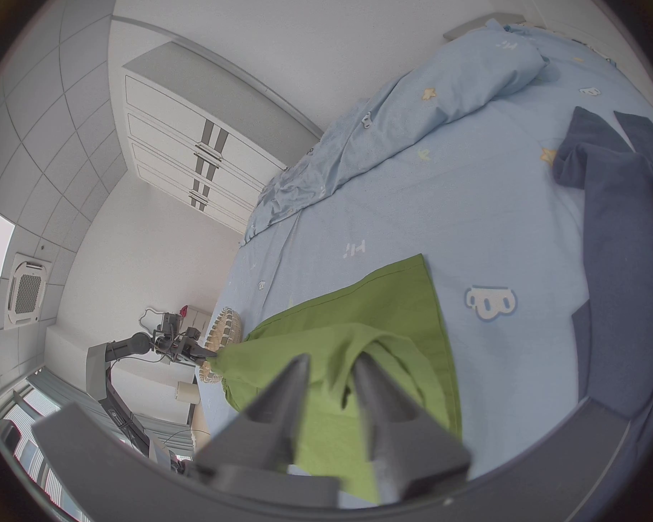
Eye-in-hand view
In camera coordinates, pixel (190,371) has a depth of 264.0 centimeters.
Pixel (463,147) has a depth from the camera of 23.1 centimeters.
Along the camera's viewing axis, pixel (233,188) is 153.6 centimeters out.
